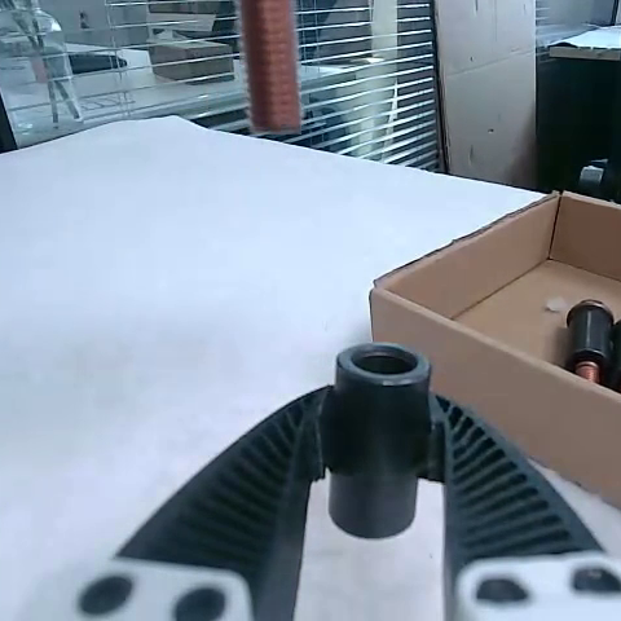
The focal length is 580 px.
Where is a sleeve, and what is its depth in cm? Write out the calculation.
Pixel: (381, 428)
Endpoints: (376, 342), (388, 537)
Apparent size = sqrt((388 - 376)^2 + (537 - 342)^2) = 195 px
Actual size ≈ 4.2 cm
Depth = focal length * actual size / apparent size = 580 * 4.2 / 195 = 12.5 cm
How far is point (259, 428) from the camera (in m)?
0.112
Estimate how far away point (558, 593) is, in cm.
7.3
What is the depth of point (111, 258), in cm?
40.1
